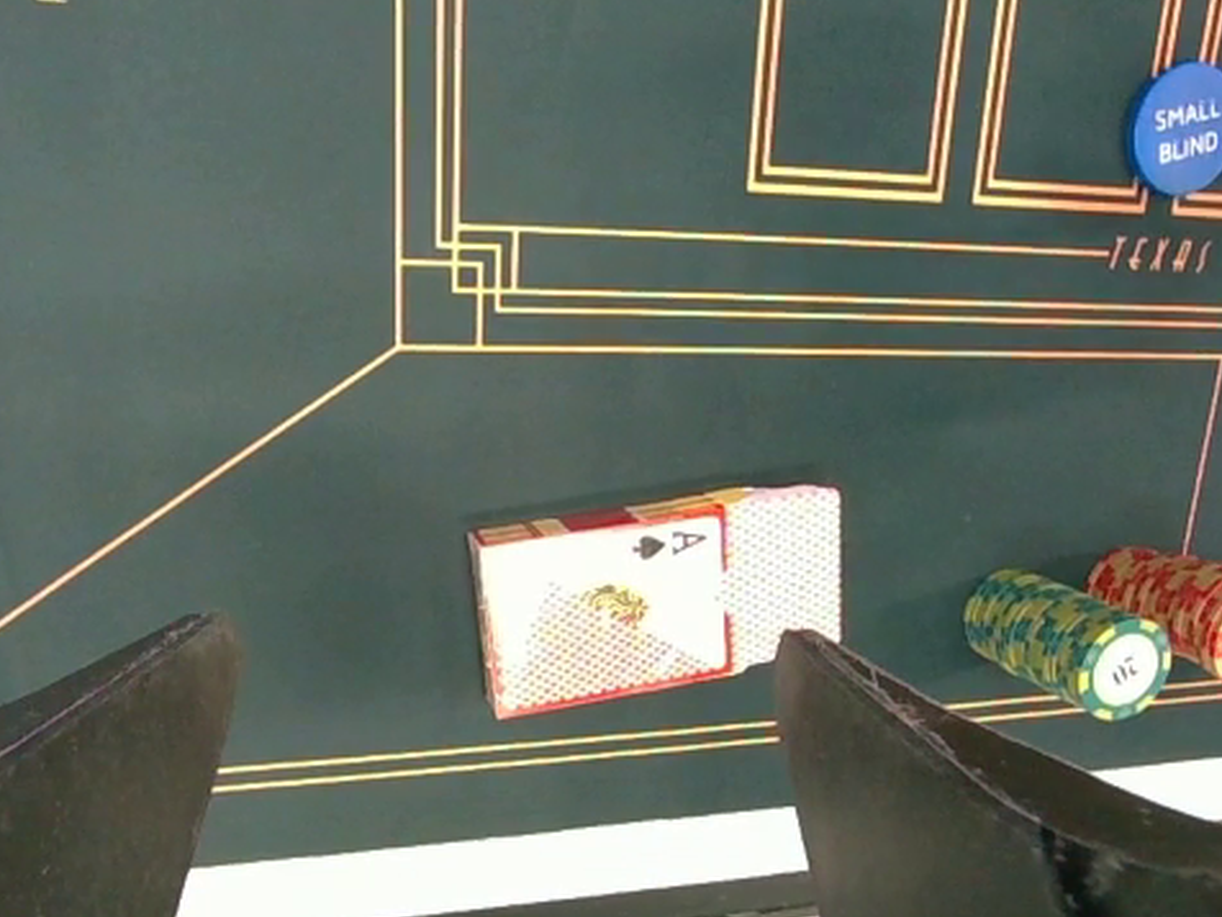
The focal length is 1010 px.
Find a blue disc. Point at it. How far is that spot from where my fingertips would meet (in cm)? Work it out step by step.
Where the fingertips would meet: at (499, 646), depth ≈ 14.9 cm
Blue disc: at (1187, 114), depth ≈ 38.4 cm
Forward = object depth - fingertip depth = 38.4 - 14.9 = 23.5 cm
Right of the fingertips ≈ 25.6 cm
Down from the fingertips ≈ -17.7 cm
Total distance = √(forward² + right² + down²) = √(23.5² + 25.6² + (-17.7)²) = 39.0 cm
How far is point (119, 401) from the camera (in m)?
0.322
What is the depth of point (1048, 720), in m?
0.449
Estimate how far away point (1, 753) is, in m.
0.093
